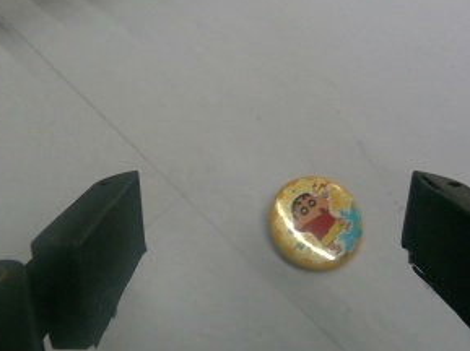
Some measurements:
the round badge seen at (314, 220) width - 43mm
distance from camera to the round badge seen at (314, 220) - 164mm
